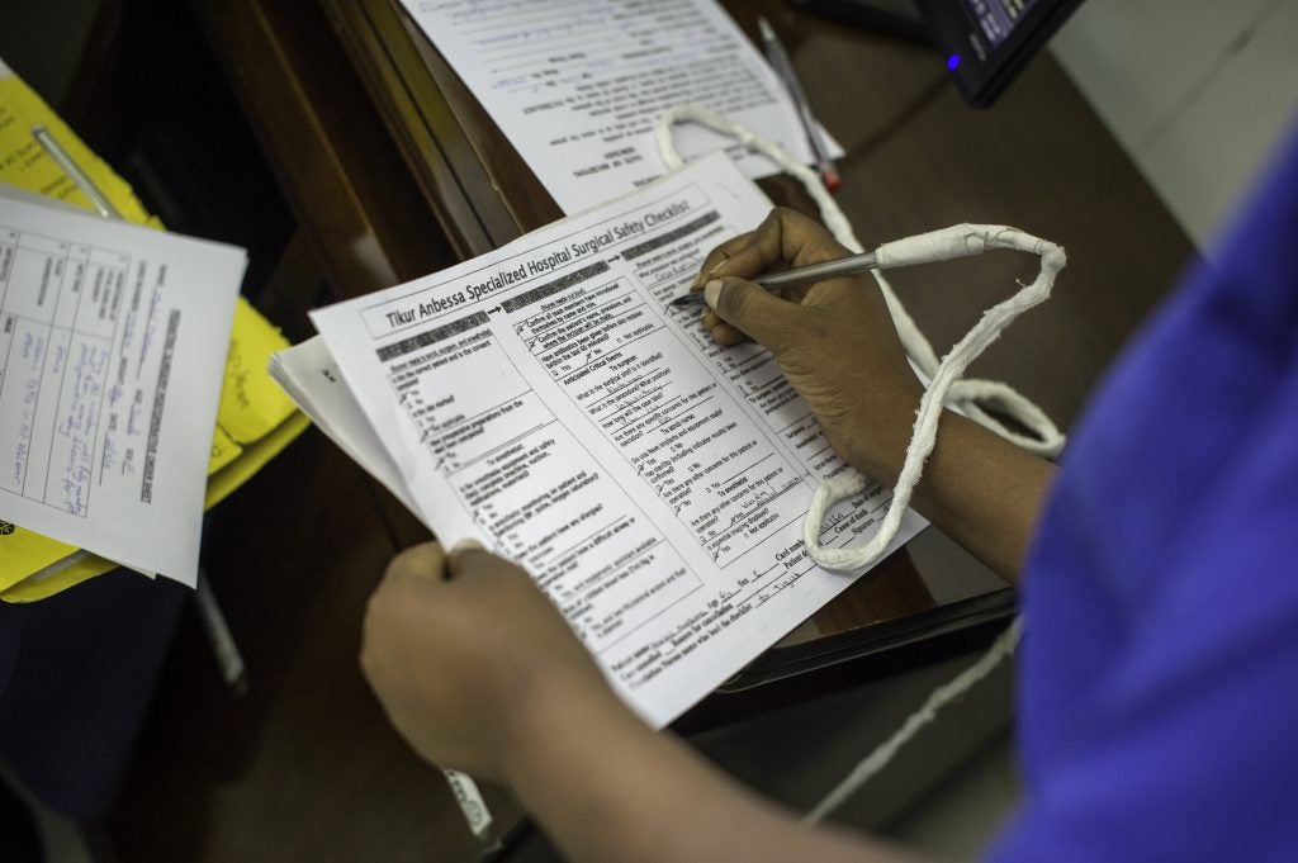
Taking depth into account, the handwritten form at pixel (606, 435) and the ballpoint pen at pixel (884, 257) are 155 mm apart.
The camera sees the ballpoint pen at pixel (884, 257) at a depth of 470 mm.
Along the camera's viewing axis, the handwritten form at pixel (606, 435) is 473 mm out.
The distance from the camera to the spot at (1241, 323) is 265 mm.
The camera's distance to the spot at (630, 551) comes out to 448 mm.
Measured from the camera, the spot at (1010, 498) is 484 mm away.
The spot at (829, 554) lies at a distance from the spot at (630, 551) of about 96 mm.
The estimated distance from the spot at (1241, 323) to the spot at (1010, 498) is 228 mm.
